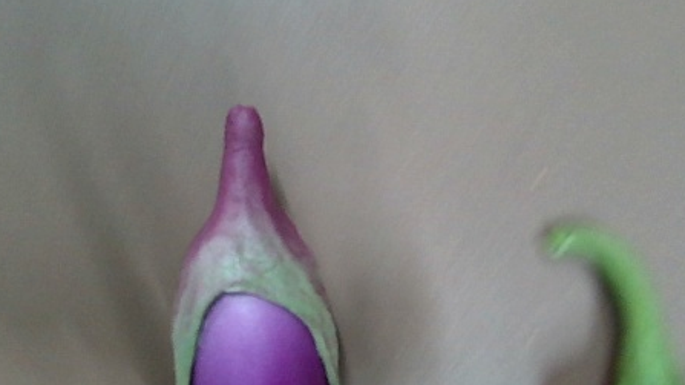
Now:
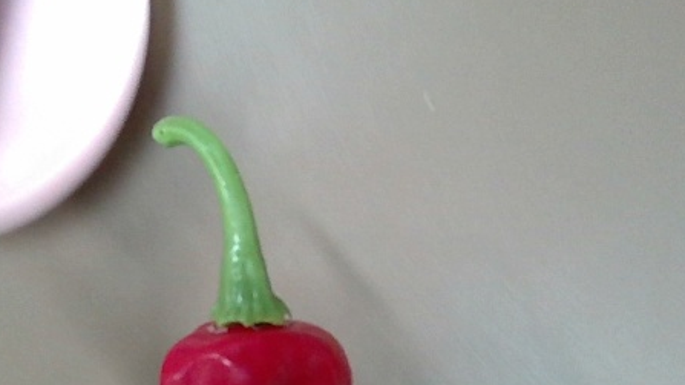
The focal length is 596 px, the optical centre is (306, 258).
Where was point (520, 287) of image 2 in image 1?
out of view
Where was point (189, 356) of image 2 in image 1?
moved
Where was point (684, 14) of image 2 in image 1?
out of view
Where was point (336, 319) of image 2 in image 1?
out of view
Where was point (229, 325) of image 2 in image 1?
moved
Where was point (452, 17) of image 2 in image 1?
out of view
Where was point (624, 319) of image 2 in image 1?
out of view
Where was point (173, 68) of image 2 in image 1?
out of view
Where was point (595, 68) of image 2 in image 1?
out of view
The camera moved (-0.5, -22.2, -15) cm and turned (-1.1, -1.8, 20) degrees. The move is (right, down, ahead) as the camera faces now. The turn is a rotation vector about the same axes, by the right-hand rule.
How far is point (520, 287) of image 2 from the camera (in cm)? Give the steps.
Same point in image 1: out of view, so can't triangulate
Depth ≈ 27.8 cm
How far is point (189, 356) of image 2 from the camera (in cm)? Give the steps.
Same point in image 1: it moved, so can't triangulate
Depth ≈ 12.2 cm
